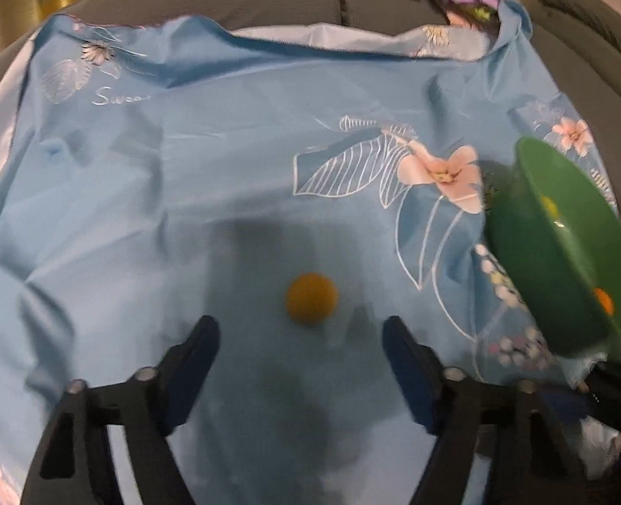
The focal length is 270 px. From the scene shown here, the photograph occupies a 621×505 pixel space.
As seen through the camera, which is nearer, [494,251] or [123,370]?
[123,370]

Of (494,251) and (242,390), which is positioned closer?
(242,390)

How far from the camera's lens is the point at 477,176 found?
17.8 cm

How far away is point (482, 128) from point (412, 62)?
7.41 inches

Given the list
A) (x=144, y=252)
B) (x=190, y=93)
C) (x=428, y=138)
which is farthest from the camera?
(x=190, y=93)

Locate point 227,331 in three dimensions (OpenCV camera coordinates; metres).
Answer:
(-0.044, 0.043, 0.135)

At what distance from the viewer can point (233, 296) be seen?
0.145 metres

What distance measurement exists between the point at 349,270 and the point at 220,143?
148 mm

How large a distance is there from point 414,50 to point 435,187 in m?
0.382

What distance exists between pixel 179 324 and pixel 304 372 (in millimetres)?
73

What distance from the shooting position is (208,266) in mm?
148

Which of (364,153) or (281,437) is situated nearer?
(281,437)

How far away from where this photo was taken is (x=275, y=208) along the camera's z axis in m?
0.162

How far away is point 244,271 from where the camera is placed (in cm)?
15.1

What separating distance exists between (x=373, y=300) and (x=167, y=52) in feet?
1.189

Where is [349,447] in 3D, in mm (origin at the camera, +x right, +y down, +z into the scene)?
(20, 99, 109)

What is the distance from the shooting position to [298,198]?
167mm

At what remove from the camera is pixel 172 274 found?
0.143 m

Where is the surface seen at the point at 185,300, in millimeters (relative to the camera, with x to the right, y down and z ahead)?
(-71, 28, 140)

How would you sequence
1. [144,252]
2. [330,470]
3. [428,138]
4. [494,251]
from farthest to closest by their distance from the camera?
[428,138] > [494,251] > [144,252] > [330,470]

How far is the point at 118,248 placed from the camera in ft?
0.412

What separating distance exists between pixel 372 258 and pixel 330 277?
0.031 metres

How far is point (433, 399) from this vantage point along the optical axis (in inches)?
2.67
